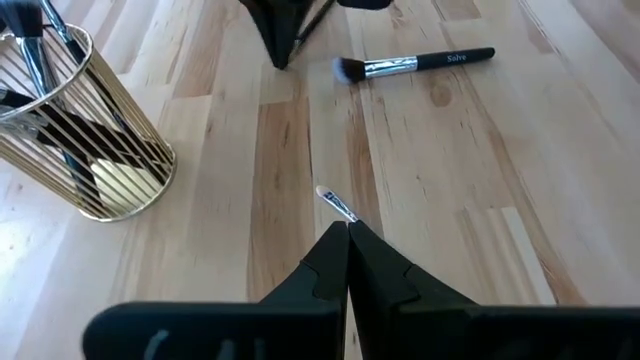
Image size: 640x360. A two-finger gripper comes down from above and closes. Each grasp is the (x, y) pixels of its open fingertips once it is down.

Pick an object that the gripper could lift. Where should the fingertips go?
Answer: [[410, 54], [417, 79]]

